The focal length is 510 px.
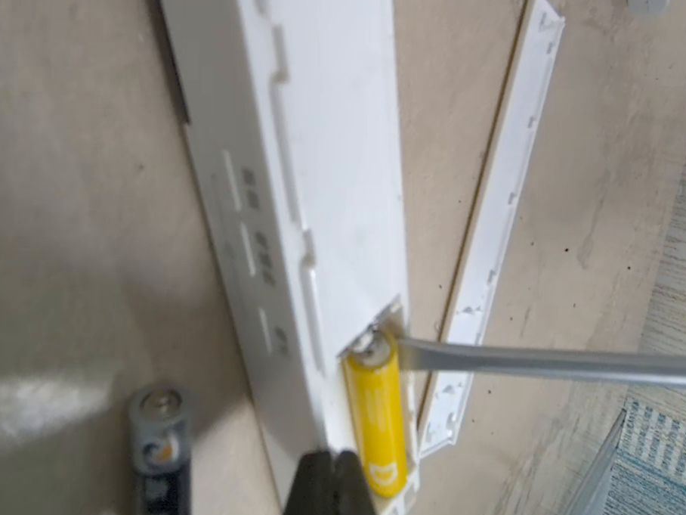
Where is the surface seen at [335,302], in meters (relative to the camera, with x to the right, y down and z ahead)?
(-0.002, 0.006, 0.086)

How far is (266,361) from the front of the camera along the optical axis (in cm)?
9.7

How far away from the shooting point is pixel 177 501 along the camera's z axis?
89mm

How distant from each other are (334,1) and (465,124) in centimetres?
9.0

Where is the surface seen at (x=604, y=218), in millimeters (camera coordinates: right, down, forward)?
(158, -24, 312)

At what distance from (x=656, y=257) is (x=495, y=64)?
0.463 m

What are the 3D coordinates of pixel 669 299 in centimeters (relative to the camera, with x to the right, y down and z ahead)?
(36.0, 3.9, 58.1)

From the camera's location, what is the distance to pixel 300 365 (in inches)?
3.51

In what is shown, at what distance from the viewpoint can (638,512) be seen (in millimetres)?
661

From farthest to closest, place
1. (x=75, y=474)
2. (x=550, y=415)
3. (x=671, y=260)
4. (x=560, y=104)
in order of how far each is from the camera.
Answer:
(x=671, y=260)
(x=550, y=415)
(x=560, y=104)
(x=75, y=474)

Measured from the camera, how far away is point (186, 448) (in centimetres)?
8.7

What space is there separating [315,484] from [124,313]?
40 millimetres

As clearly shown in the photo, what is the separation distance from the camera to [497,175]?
0.168 m

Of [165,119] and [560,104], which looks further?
[560,104]

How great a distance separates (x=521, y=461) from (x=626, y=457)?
436mm

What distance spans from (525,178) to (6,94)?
177 millimetres

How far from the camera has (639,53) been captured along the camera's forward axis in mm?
282

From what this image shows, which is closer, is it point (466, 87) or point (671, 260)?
point (466, 87)

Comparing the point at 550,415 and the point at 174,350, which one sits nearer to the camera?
the point at 174,350

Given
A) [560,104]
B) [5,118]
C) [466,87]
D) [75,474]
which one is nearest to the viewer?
[5,118]

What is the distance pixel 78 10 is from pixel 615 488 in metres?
0.770

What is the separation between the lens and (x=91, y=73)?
0.065 m

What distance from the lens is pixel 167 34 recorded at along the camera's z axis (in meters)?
0.072
